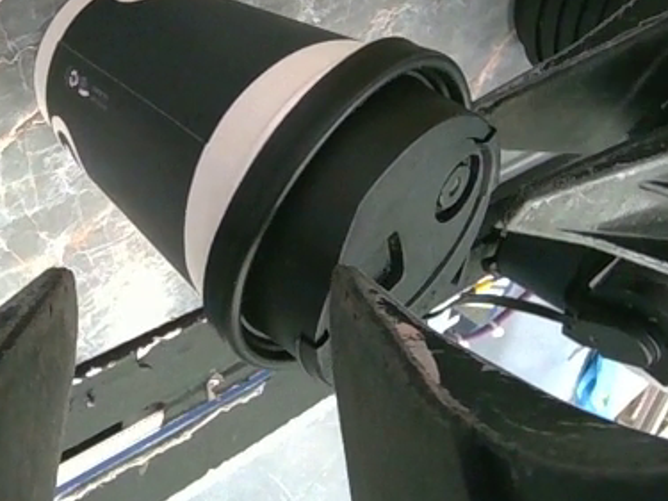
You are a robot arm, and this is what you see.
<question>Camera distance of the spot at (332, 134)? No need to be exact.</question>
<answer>16cm.</answer>
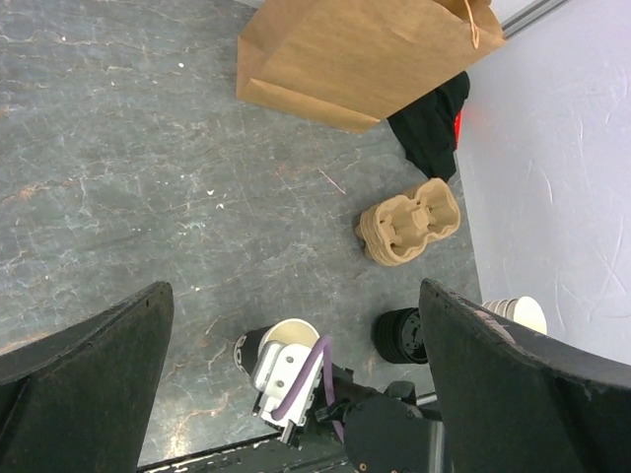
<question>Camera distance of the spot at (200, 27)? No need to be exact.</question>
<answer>67cm.</answer>
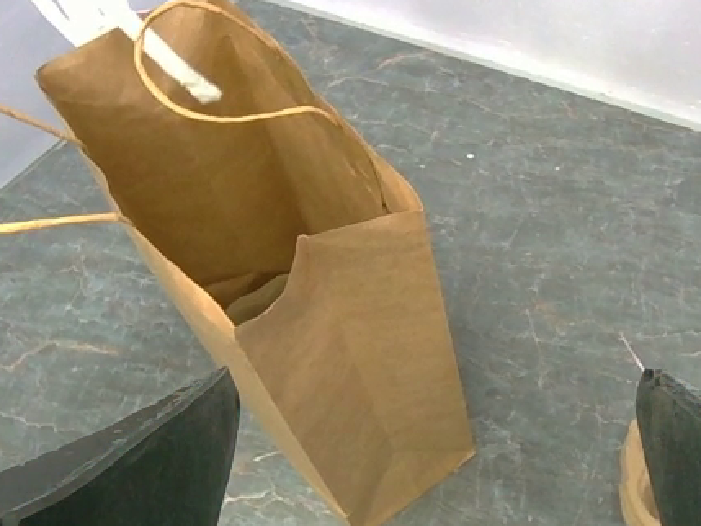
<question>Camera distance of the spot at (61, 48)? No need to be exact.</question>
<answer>97cm.</answer>
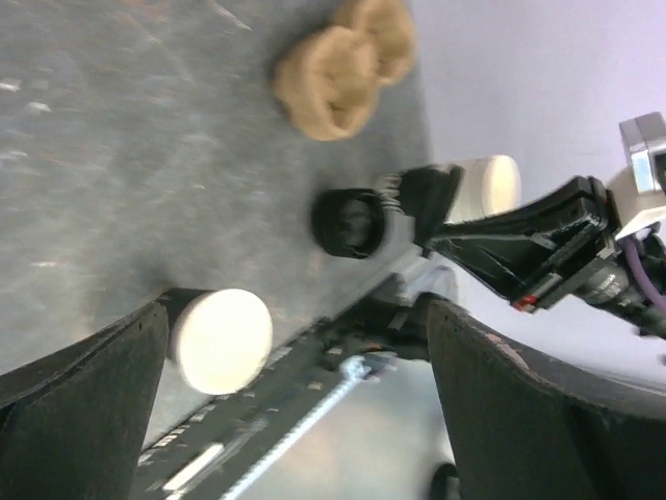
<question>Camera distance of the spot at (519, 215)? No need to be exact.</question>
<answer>37cm.</answer>
